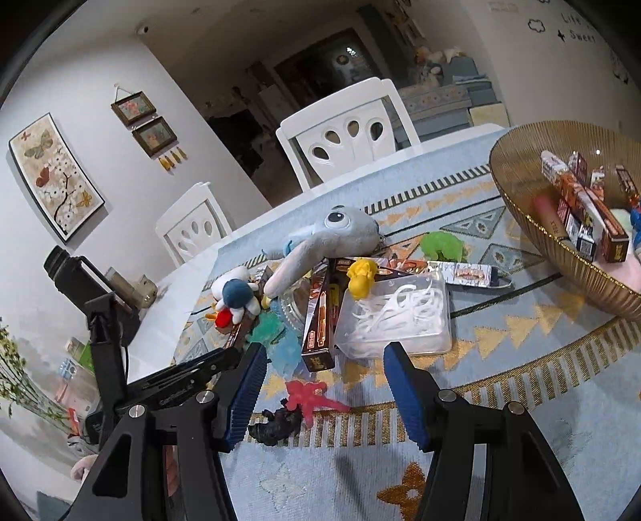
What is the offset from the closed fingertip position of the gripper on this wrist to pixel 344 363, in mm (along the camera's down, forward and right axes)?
(29, 69, 16)

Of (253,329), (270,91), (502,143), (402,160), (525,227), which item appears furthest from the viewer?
(270,91)

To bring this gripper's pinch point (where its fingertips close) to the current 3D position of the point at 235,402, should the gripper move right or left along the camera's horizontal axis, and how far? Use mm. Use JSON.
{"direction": "left", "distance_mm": 31}

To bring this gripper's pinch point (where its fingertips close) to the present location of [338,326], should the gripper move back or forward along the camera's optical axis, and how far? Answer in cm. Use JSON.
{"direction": "forward", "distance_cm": 6.2}

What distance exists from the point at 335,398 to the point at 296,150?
67.8 centimetres

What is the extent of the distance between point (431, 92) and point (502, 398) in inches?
76.32

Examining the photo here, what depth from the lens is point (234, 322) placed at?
0.890ft

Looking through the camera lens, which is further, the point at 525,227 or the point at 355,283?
the point at 355,283

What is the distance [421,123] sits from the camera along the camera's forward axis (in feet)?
4.64

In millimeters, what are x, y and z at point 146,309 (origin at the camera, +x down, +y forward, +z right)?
(85, 680, -597)

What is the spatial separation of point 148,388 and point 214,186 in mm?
1409

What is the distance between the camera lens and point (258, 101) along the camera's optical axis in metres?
3.81

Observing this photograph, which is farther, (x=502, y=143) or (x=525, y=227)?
(x=502, y=143)

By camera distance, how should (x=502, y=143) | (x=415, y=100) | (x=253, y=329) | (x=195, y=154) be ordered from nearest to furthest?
(x=502, y=143) → (x=253, y=329) → (x=195, y=154) → (x=415, y=100)

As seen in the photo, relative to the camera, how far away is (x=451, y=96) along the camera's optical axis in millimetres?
1198

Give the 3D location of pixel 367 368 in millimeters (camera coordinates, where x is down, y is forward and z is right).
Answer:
(66, 184, 35)

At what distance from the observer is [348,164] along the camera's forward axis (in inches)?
24.17

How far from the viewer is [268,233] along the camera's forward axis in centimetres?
46.1

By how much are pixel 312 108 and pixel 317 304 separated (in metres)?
0.61

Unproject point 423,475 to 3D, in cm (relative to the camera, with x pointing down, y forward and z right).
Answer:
(11.7, 10.8, 6.1)

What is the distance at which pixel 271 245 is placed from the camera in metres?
0.42

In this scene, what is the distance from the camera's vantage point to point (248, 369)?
3.70 inches

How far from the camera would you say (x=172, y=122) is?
3.317 ft

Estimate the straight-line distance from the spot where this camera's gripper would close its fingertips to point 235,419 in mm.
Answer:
67

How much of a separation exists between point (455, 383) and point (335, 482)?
10.7 cm

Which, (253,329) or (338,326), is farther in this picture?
(253,329)

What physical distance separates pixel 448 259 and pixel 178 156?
141.9 centimetres
